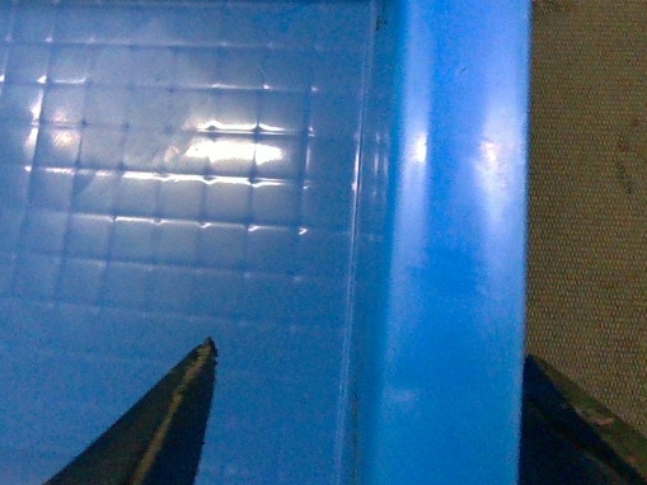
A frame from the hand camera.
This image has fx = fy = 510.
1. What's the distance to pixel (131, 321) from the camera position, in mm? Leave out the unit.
219
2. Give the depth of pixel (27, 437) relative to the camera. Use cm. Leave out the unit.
21
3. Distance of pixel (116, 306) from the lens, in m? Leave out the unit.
0.22
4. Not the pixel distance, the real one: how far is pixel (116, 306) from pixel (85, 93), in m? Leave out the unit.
0.10
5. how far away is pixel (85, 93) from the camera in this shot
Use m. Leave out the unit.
0.23
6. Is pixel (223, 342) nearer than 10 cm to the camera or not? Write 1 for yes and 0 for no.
0
